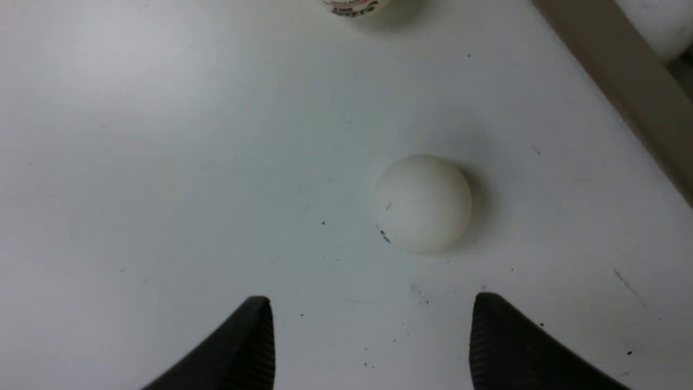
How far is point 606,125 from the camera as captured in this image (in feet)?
0.712

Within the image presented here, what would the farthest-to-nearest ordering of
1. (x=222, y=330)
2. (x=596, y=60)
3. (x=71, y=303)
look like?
(x=71, y=303) → (x=596, y=60) → (x=222, y=330)

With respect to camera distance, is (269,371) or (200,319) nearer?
(269,371)

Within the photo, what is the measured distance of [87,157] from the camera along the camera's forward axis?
23.1 cm

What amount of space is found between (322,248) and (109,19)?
0.142m

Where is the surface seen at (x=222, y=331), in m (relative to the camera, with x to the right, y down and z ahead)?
(-0.026, 0.025, 0.096)

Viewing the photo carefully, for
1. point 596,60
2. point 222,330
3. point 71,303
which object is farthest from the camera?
point 71,303

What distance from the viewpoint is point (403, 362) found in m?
0.235

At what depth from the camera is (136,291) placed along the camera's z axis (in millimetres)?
237

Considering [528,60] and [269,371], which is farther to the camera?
[528,60]

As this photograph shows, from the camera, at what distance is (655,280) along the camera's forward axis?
0.224 metres

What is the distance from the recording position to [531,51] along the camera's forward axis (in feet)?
0.704

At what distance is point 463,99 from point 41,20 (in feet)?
0.642

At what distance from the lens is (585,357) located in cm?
23.0

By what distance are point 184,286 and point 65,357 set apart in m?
0.071

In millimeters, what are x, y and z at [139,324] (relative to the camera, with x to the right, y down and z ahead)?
(-105, 58, 239)

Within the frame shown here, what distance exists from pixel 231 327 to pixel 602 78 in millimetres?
193

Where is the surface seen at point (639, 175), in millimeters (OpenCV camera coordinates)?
(125, -13, 219)

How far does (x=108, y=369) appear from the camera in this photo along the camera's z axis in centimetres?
24.2

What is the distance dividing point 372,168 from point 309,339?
0.087 meters

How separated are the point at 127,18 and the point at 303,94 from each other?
8.7cm

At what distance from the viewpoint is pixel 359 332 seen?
0.234 m

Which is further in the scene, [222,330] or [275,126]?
[275,126]
